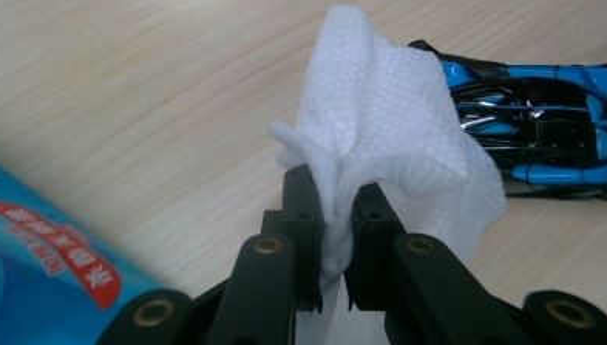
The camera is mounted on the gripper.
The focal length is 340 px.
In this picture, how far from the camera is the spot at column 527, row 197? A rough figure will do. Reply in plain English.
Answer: From the lens, the spot at column 527, row 197 is about 17 centimeters away.
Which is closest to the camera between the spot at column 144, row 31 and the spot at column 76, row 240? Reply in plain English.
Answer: Between the spot at column 144, row 31 and the spot at column 76, row 240, the one that comes first in depth is the spot at column 76, row 240.
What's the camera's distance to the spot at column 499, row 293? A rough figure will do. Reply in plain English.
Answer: The spot at column 499, row 293 has a depth from the camera of 16 centimeters.
